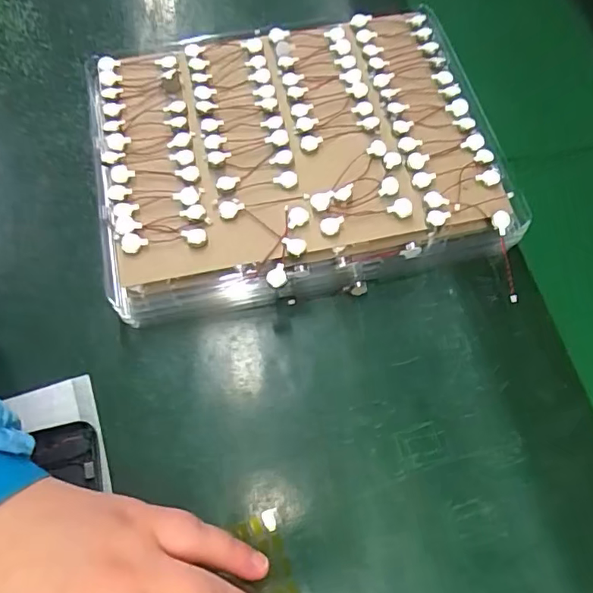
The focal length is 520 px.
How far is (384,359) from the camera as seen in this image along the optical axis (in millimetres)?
268

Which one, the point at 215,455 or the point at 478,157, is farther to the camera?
the point at 478,157

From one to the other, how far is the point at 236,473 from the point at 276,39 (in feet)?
0.806

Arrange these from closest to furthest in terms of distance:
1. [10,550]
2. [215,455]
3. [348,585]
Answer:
[10,550], [348,585], [215,455]

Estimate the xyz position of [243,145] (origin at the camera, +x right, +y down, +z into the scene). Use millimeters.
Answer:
(-29, -81, 285)

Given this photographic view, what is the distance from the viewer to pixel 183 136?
285 mm

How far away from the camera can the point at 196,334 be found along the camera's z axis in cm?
27.0

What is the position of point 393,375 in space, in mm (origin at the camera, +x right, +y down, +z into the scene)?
(49, 40, 264)

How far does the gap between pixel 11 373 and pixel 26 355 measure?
0.011 metres

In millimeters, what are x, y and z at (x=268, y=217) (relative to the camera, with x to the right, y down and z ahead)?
(-14, -40, 267)

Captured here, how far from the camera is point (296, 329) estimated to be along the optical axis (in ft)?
0.914

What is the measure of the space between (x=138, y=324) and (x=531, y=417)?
19.9 centimetres

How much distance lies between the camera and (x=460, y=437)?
0.250 metres

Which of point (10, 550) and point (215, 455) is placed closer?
point (10, 550)

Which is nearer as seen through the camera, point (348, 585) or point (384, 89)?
point (348, 585)

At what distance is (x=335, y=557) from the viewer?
0.226 meters

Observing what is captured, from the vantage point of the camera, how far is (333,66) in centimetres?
30.6

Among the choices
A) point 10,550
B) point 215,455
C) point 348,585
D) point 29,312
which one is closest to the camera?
point 10,550

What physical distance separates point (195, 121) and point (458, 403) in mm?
204

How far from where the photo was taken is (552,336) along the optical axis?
10.64 inches

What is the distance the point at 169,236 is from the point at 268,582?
16.6 cm

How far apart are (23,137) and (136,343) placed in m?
0.159

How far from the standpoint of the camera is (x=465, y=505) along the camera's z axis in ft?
0.776
